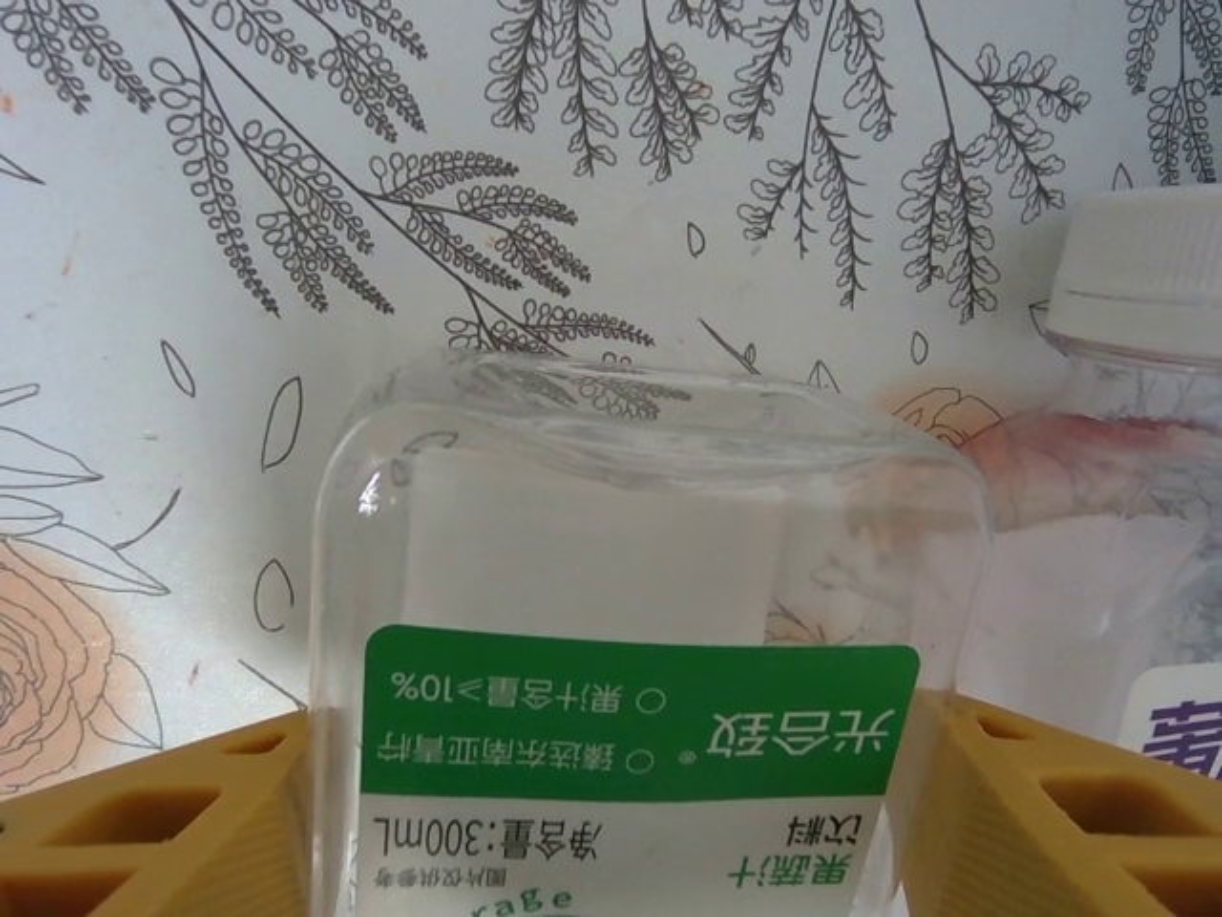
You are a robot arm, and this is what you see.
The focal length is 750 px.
What's the depth to the green label?

6.9 cm

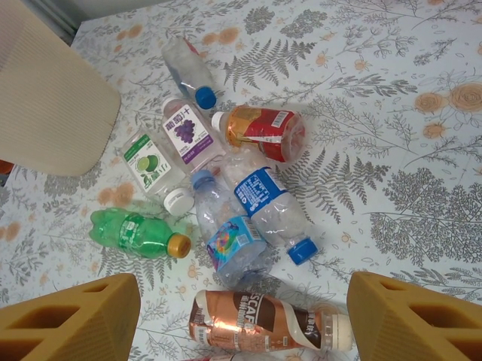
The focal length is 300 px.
What's the depth to the green bottle?

38.6 cm

